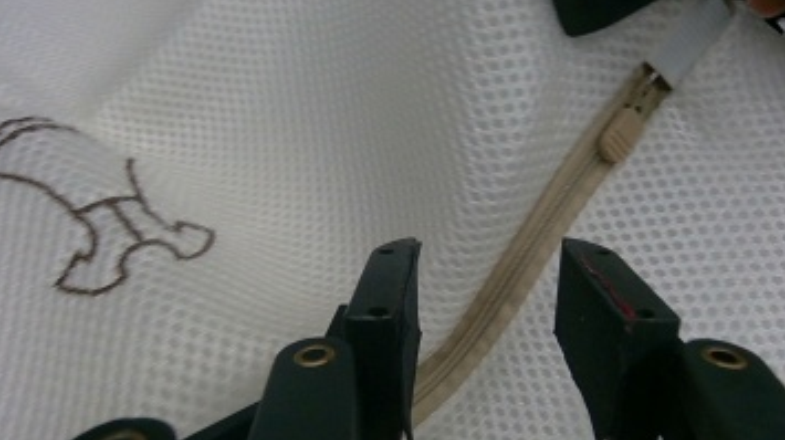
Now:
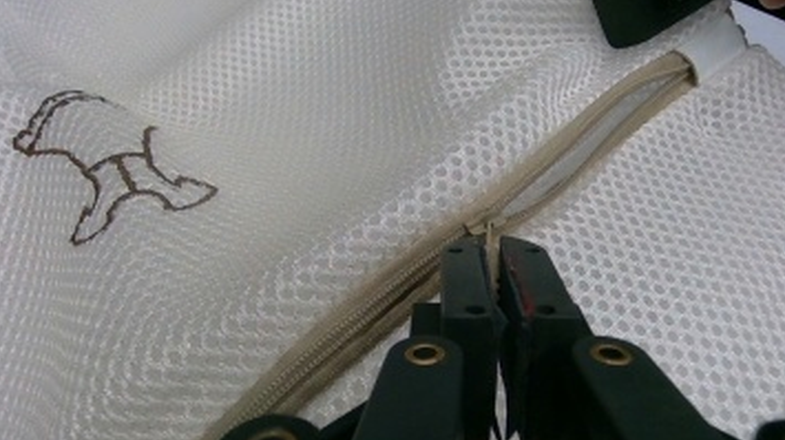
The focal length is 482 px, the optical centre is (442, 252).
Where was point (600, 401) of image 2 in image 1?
on the gripper
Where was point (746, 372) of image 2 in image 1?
out of view
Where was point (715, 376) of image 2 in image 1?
out of view
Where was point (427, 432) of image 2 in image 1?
on the gripper
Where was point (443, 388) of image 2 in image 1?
on the gripper
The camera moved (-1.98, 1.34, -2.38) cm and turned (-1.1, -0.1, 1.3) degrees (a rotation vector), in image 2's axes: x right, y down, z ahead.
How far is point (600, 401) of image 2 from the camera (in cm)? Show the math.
In image 1: it moves with the camera, so can't triangulate
Depth ≈ 6.0 cm
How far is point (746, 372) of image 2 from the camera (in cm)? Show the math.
In image 1: out of view, so can't triangulate
Depth ≈ 11.2 cm
